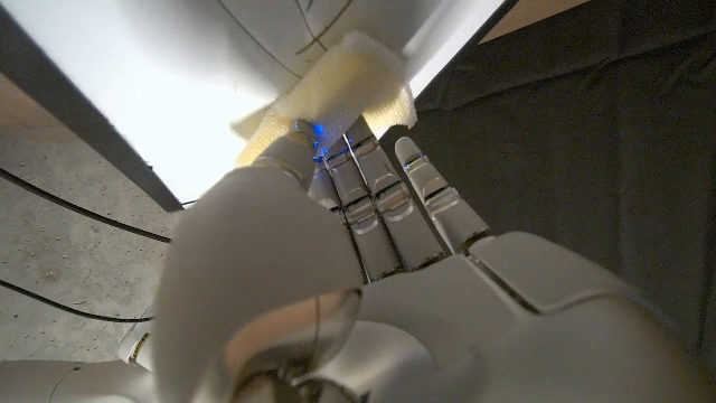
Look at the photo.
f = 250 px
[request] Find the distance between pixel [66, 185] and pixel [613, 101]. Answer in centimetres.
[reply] 135.6 centimetres.
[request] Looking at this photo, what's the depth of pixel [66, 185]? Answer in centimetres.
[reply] 78.7 centimetres.
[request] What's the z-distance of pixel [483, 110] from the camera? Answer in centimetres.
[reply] 52.1 centimetres.
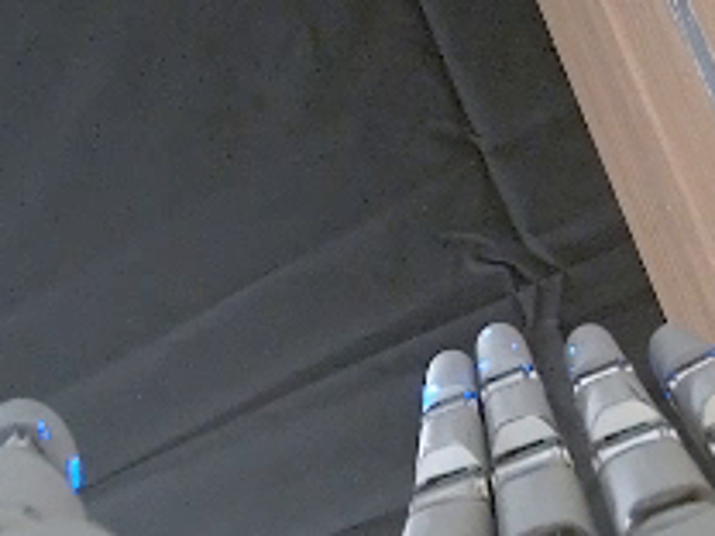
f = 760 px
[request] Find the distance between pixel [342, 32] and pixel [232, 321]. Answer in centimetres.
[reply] 23.8 centimetres.
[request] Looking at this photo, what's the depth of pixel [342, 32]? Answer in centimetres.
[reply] 66.3 centimetres.
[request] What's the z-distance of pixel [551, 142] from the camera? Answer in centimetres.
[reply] 57.5 centimetres.
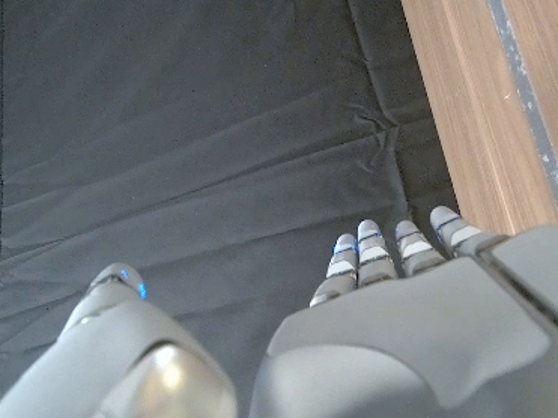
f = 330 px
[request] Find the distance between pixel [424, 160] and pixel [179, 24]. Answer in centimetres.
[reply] 52.4 centimetres.
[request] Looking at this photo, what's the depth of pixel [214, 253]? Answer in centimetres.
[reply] 58.7 centimetres.
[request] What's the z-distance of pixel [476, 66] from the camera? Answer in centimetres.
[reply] 29.5 centimetres.
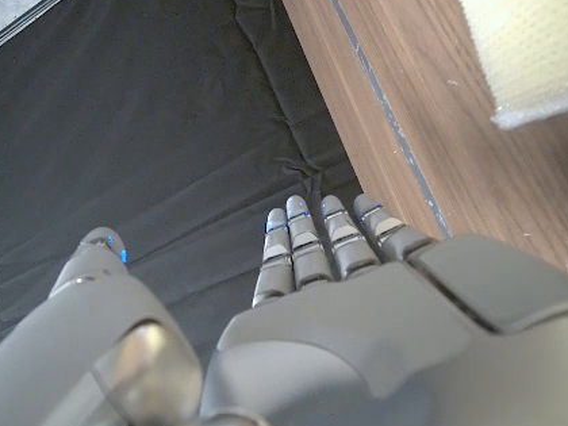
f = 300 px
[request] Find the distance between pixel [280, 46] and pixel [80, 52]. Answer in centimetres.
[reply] 53.0 centimetres.
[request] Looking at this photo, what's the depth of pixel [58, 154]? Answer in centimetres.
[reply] 69.4 centimetres.
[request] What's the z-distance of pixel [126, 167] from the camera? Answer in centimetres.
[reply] 64.8 centimetres.
